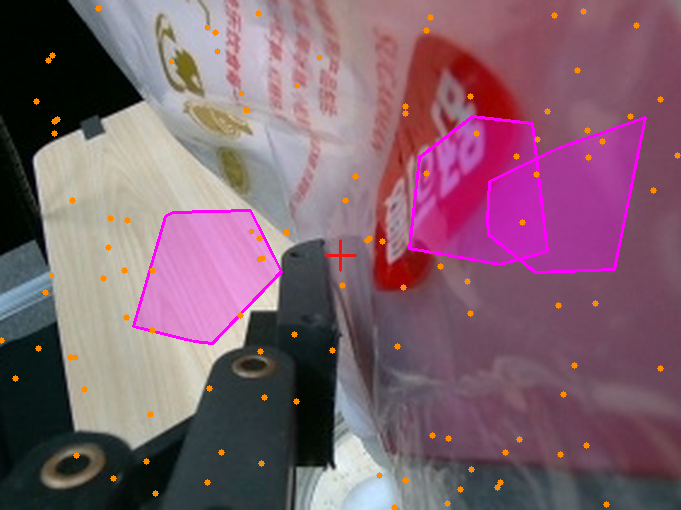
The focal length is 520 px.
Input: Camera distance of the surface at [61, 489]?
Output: 4.8 cm
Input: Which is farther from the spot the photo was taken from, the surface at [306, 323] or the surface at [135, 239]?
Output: The surface at [135, 239]
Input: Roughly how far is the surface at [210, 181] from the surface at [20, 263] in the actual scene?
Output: 121.3 cm
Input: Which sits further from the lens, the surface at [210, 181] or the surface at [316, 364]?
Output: The surface at [210, 181]
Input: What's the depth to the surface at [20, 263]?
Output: 135.0 cm
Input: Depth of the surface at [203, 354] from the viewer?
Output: 28.6 cm
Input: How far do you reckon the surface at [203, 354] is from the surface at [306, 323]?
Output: 22.5 cm
